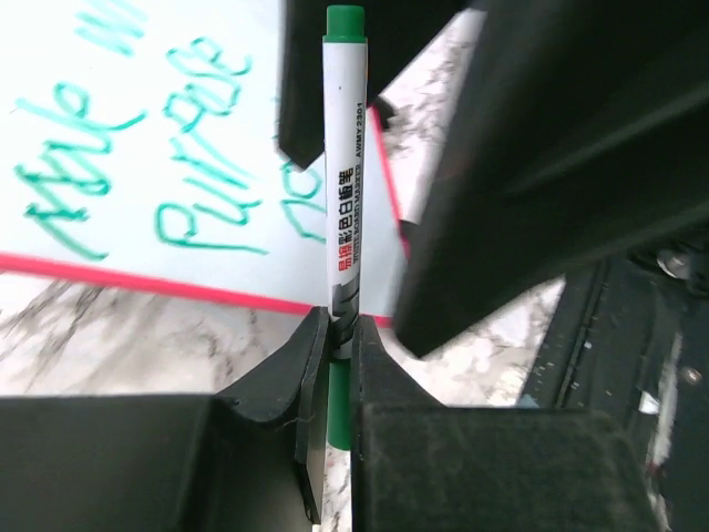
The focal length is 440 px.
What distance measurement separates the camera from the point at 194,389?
0.962 feet

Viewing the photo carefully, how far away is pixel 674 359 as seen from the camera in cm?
32.5

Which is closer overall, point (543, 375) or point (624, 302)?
point (543, 375)

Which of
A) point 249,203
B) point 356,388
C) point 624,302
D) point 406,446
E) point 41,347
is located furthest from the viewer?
point 624,302

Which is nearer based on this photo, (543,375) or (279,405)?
(279,405)

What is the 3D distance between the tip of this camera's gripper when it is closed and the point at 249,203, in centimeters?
14.0

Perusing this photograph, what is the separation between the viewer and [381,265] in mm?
304

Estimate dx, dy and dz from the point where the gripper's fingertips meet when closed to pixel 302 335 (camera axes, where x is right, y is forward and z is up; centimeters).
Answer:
(-0.9, -3.0, 0.1)

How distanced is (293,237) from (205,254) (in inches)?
2.32

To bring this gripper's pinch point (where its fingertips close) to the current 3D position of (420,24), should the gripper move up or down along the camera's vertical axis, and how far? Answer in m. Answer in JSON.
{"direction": "up", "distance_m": 0.101}

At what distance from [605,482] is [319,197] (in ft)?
0.92

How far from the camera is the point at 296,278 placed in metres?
0.25

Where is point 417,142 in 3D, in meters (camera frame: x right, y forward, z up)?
(0.059, 0.429, 0.127)

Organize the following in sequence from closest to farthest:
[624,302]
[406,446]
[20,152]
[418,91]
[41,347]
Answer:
[406,446]
[20,152]
[41,347]
[624,302]
[418,91]

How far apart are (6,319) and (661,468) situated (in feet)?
1.53

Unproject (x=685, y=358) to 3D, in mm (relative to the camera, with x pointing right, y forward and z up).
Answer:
(249, 326, -66)

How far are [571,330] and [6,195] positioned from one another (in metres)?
0.36

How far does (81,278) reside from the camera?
185mm

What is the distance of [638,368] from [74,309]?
0.42 m

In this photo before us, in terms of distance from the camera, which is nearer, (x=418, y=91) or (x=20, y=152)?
(x=20, y=152)

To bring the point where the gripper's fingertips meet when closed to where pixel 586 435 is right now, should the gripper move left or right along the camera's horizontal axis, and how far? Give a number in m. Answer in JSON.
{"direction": "right", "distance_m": 0.024}

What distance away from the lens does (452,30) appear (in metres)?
0.54

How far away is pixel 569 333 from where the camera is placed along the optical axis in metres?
0.33

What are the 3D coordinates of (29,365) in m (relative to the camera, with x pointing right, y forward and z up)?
(-0.225, 0.294, -0.064)

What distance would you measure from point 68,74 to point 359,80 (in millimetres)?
216

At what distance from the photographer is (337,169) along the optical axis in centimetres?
10.5

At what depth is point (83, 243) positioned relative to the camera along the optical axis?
192 millimetres
